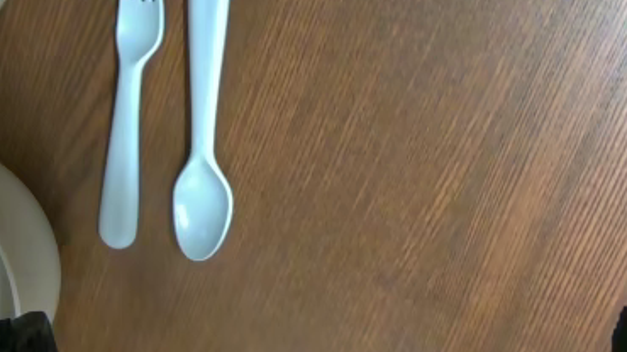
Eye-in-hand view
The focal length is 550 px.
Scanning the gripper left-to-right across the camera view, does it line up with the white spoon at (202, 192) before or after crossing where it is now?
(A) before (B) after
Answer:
A
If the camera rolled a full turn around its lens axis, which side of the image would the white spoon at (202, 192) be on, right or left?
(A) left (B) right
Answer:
A
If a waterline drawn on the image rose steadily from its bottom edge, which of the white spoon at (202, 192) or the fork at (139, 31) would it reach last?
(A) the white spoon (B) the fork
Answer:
B
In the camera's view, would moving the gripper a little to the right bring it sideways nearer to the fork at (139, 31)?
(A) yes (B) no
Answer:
B
